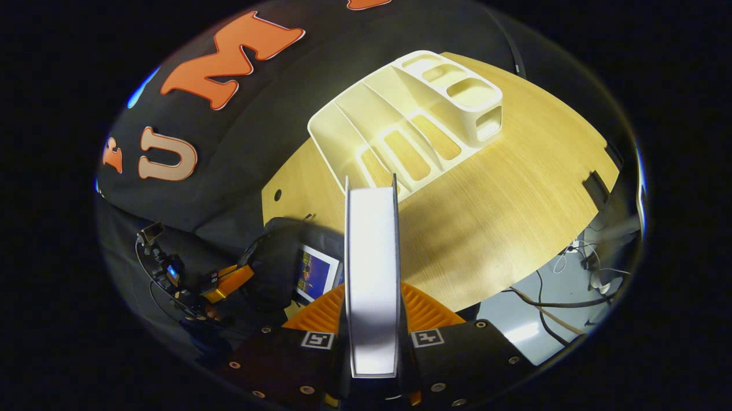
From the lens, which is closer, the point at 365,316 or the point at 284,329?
the point at 284,329

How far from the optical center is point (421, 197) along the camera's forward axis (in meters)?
0.37

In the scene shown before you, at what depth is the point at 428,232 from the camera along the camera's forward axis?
343 mm

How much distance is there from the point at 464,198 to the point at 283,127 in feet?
1.92

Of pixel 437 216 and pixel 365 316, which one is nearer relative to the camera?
pixel 365 316

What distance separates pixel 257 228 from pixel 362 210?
79.9cm

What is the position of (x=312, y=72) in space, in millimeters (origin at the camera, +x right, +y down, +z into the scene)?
(-149, -426, 380)

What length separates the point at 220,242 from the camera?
623 millimetres

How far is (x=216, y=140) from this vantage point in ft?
1.40

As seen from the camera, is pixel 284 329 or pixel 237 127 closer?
pixel 284 329

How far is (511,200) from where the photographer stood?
26.9cm

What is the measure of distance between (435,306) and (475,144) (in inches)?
13.16

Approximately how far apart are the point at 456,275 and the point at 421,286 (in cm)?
7.3

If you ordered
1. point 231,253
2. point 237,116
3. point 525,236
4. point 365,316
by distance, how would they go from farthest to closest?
point 231,253 → point 237,116 → point 525,236 → point 365,316

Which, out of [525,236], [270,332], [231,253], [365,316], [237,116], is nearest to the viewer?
[270,332]

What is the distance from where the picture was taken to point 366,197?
0.13m

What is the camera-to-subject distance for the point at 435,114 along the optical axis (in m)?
0.36

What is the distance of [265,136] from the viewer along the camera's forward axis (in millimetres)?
534

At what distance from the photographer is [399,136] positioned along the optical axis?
1.413 ft

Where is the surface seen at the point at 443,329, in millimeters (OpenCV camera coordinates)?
(37, 66, 63)

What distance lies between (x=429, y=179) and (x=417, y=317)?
0.33 meters

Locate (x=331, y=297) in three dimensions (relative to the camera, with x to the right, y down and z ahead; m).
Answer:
(-0.025, 0.074, 0.116)

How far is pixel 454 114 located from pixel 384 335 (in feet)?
1.15
